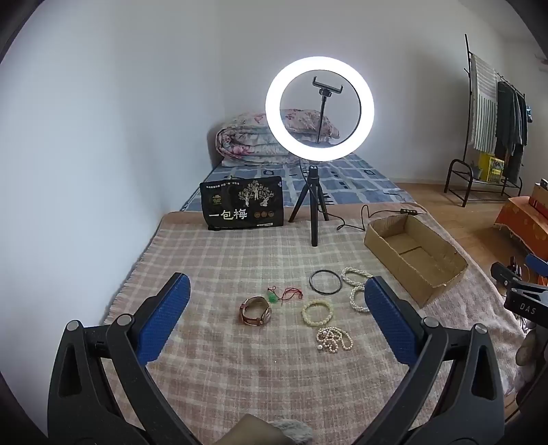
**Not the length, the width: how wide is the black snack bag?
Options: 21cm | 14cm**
14cm

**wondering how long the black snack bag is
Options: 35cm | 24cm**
24cm

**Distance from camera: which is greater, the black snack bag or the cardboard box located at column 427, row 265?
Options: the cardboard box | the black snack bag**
the black snack bag

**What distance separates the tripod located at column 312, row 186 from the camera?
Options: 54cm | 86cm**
54cm

